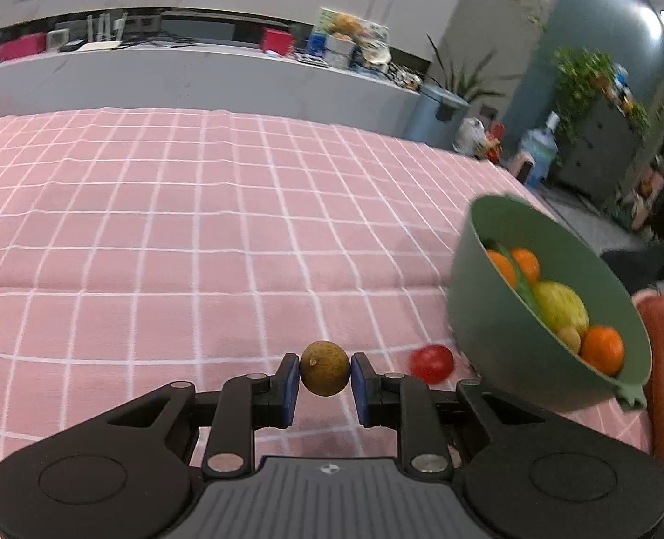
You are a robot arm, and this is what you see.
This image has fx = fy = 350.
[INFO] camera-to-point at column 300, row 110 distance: 156 centimeters
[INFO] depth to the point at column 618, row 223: 270 centimeters
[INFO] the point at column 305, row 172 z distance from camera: 37 centimeters
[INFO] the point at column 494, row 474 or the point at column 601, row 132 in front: the point at column 494, row 474
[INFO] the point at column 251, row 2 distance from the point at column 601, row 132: 264 centimeters
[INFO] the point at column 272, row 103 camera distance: 150 centimeters
